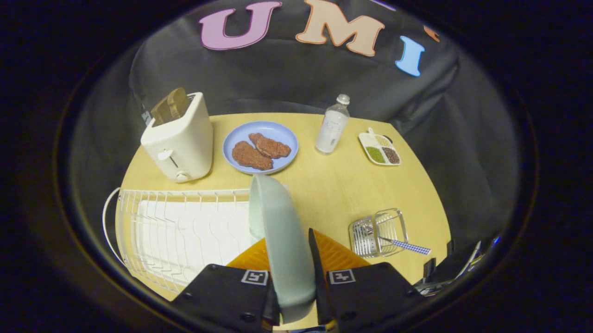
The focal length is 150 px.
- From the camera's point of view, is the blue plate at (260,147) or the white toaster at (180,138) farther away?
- The blue plate
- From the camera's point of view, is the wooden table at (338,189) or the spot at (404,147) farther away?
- The spot at (404,147)
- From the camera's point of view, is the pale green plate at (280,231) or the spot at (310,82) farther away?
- The spot at (310,82)
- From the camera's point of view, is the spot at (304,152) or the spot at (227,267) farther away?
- The spot at (304,152)
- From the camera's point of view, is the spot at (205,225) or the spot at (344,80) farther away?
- The spot at (344,80)
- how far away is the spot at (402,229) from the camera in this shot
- 0.213m
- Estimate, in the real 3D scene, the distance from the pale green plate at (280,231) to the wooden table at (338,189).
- 0.285m
